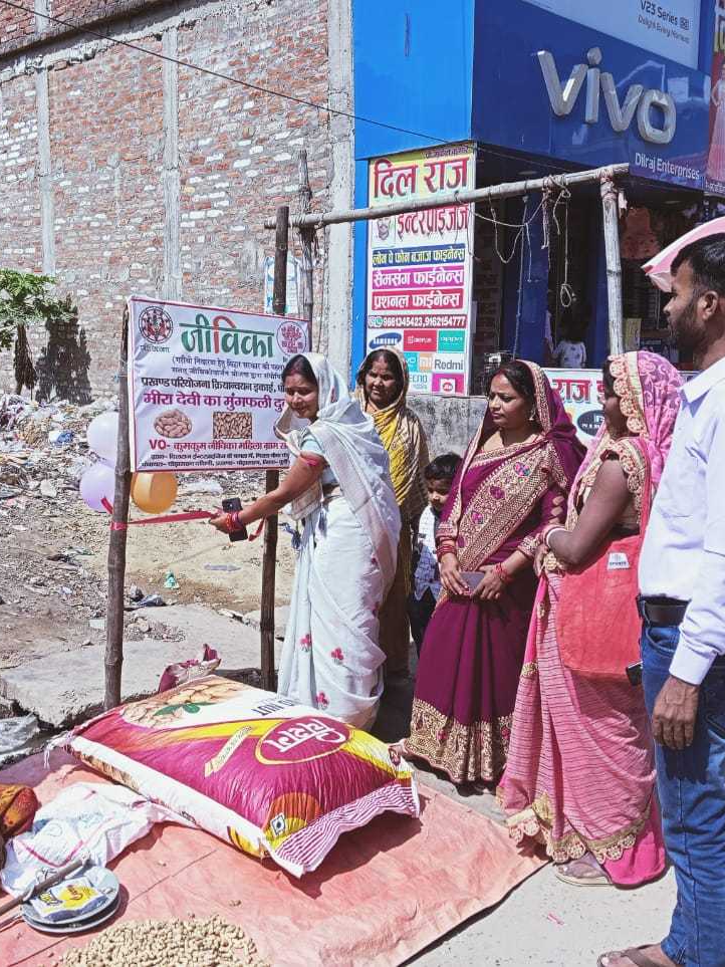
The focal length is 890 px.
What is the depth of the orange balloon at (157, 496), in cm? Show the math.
Edge pixels: (130, 493), (177, 493)
Real span: about 21.1 cm
Span in the image = 177 - 130 = 47 px
Distance = focal length * real span / span in the image = 890 * 21.1 / 47 = 399.6 cm
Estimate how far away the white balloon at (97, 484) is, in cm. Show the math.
Edge pixels: (97, 461), (97, 512)
Real span: about 24.0 cm
Span in the image = 512 - 461 = 51 px
Distance = focal length * real span / span in the image = 890 * 24.0 / 51 = 418.8 cm
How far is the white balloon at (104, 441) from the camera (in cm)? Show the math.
Edge pixels: (110, 411), (107, 463)
Real span: about 24.2 cm
Span in the image = sqrt((110 - 107)^2 + (463 - 411)^2) = 52 px
Distance = focal length * real span / span in the image = 890 * 24.2 / 52 = 414.2 cm
